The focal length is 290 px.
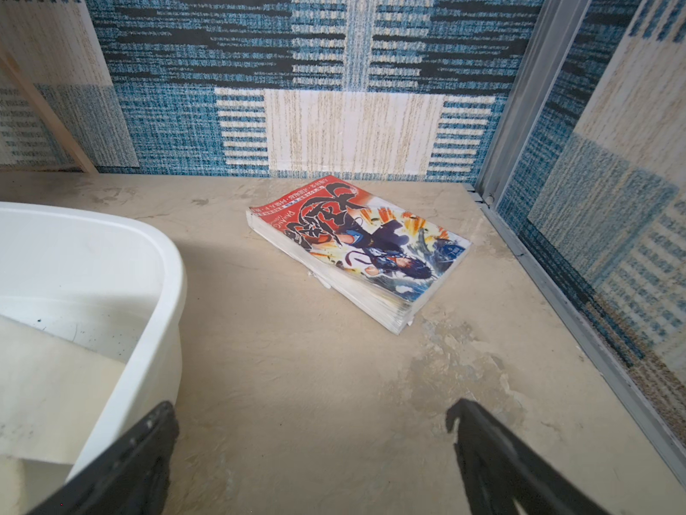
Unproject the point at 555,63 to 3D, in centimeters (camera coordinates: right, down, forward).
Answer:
(25.9, -22.3, 38.1)

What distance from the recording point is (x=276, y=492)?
163 millimetres

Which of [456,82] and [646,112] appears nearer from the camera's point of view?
[646,112]

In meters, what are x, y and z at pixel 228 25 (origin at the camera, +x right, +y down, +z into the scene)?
(-0.148, -0.278, 0.357)

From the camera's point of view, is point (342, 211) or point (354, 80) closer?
point (342, 211)

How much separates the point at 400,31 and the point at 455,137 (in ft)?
0.533

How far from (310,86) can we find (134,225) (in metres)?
0.319

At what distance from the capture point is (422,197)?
0.416m

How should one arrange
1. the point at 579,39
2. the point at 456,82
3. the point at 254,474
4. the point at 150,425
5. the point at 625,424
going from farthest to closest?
1. the point at 456,82
2. the point at 579,39
3. the point at 625,424
4. the point at 254,474
5. the point at 150,425

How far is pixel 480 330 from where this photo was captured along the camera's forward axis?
264mm

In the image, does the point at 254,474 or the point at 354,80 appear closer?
the point at 254,474

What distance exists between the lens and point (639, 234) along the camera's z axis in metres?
0.287

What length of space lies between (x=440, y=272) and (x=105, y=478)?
0.869 ft

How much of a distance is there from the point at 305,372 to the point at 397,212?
0.695 ft

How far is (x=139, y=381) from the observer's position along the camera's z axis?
108 millimetres

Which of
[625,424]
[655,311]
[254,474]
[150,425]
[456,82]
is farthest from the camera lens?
[456,82]

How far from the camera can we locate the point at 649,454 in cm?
20.8

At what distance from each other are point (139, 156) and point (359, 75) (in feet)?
1.193

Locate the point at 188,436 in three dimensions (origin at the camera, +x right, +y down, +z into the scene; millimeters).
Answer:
(-97, 105, 175)

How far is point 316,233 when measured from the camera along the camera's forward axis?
308mm

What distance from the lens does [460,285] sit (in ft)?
0.990

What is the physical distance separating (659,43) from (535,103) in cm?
13.4

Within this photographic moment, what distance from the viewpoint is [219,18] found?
35.2cm
